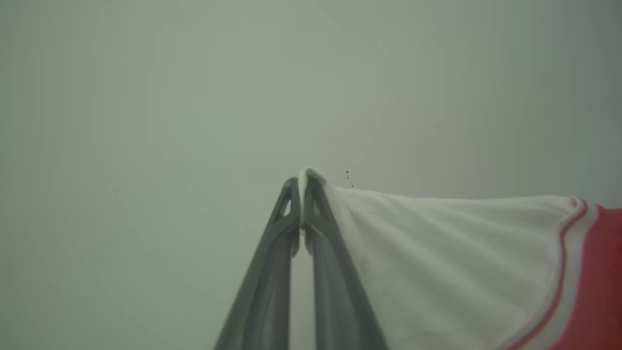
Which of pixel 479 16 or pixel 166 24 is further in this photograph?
pixel 479 16

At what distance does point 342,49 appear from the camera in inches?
20.44

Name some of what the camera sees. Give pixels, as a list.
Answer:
- garment (603, 282)
- white sleeve (437, 258)

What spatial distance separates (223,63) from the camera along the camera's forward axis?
18.74 inches

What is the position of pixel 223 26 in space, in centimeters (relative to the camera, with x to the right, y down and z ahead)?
(-17.7, -28.0, 48.1)

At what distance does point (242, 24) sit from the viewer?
1.604 feet

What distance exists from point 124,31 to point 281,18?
1.017 feet

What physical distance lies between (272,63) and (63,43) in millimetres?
406

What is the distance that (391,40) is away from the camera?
524mm

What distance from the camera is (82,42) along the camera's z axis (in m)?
0.435

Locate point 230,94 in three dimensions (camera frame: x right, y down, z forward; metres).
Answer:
(-0.159, -0.139, 0.472)

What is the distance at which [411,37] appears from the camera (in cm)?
52.4

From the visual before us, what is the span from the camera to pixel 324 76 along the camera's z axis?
1.674 feet

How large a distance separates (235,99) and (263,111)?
0.058m

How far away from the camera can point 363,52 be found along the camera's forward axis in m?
0.522

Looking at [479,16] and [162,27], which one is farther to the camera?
[479,16]

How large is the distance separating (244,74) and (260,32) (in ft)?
0.320
